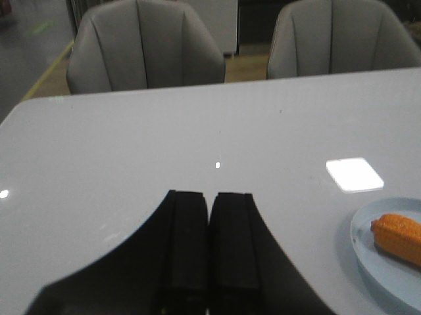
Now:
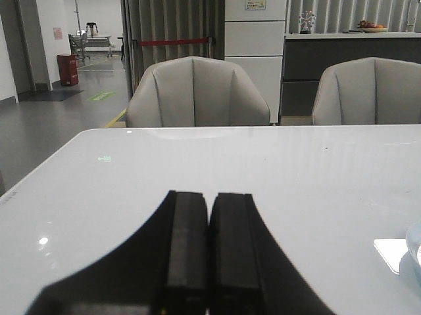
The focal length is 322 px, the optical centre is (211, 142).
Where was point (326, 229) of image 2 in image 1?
[277, 216]
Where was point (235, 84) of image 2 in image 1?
[187, 30]
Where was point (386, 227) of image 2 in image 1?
[332, 208]
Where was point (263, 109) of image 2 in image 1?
[217, 59]
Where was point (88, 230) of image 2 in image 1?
[37, 245]
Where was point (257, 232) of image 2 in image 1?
on the gripper
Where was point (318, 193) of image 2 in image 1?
[271, 172]
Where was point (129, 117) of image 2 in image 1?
[72, 77]
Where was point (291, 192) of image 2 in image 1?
[245, 172]
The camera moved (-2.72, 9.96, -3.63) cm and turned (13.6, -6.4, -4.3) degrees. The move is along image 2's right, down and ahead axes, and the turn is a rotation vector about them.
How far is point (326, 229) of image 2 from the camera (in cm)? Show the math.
Same point in image 1: (277, 216)
Lens distortion: small
With the camera's turn undone = (277, 216) rotated by (-13.6, 6.4, 4.3) degrees = (314, 314)
Parallax in y = 314 - 229 = 85 px
Pixels from centre = 314 - 142 = 172 px
Depth = (focal length * move down - pixels from centre * move ahead) / parallax = (322 * 9.96 - 172 * (-3.63)) / 85 = (3207.12 - (-624.36)) / 85 = 3831.48 / 85 = 45.1 cm
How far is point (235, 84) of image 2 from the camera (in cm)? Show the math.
Same point in image 1: (187, 30)
Lens distortion: small
With the camera's turn undone = (187, 30) rotated by (-13.6, 6.4, 4.3) degrees = (229, 111)
Parallax in y = 111 - 84 = 27 px
Pixels from centre = 111 - 142 = -31 px
Depth = (focal length * move down - pixels from centre * move ahead) / parallax = (322 * 9.96 - (-31) * (-3.63)) / 27 = (3207.12 - 112.53) / 27 = 3094.59 / 27 = 114.6 cm
